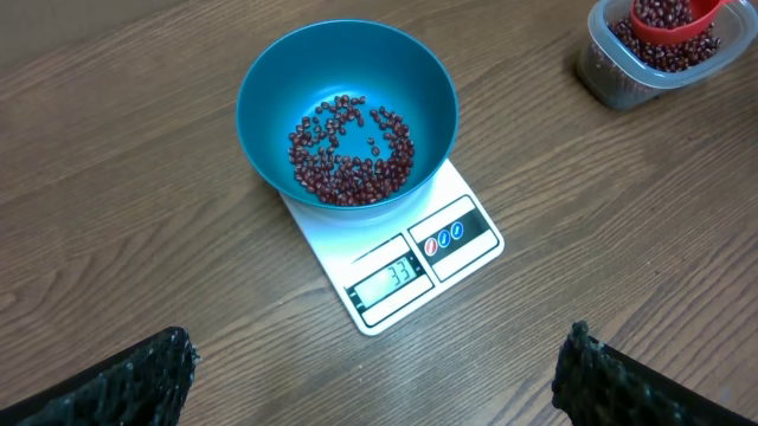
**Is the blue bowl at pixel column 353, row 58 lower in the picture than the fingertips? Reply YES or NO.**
NO

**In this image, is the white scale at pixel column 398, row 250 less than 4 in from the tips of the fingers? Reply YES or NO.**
NO

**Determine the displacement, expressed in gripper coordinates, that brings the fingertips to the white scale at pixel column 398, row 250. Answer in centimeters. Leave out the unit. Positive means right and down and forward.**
[2, 10, 22]

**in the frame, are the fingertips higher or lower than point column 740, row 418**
higher

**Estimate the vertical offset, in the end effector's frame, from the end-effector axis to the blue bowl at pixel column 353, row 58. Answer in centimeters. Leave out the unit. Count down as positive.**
-5

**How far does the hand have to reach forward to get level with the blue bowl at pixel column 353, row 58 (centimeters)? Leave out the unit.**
30

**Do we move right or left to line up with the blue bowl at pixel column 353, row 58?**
left

